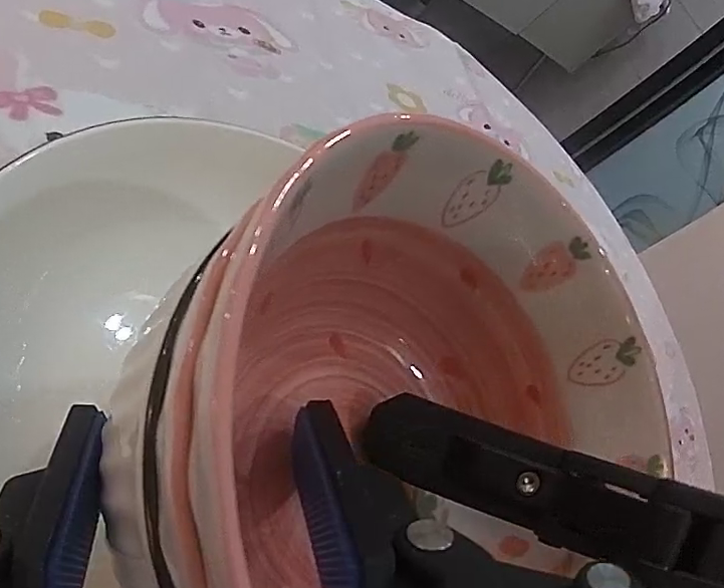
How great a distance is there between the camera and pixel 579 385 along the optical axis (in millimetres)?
152

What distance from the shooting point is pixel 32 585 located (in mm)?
64

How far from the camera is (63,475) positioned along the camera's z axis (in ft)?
0.282

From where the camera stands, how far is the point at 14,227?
13.2 cm

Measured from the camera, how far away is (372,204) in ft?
0.415

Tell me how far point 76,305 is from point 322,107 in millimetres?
200

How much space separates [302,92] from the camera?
1.021 ft

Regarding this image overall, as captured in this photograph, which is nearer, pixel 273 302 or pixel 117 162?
pixel 273 302

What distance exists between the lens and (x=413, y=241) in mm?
139

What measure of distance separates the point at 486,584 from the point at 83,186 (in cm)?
13.8

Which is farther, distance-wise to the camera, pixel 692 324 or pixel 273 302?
pixel 692 324

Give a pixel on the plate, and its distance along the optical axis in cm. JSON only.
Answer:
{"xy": [36, 284], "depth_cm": 14.2}

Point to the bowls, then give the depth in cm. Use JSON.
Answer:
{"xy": [441, 311], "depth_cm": 15.3}

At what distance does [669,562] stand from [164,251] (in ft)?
0.526

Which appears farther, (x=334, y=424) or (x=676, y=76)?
(x=676, y=76)

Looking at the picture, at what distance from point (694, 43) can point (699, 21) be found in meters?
0.083

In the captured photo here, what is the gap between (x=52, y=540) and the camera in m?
0.072

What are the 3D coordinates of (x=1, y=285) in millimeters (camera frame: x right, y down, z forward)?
(-86, -1, 130)

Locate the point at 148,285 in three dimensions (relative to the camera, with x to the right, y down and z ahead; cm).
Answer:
(-6.4, -0.2, 17.8)
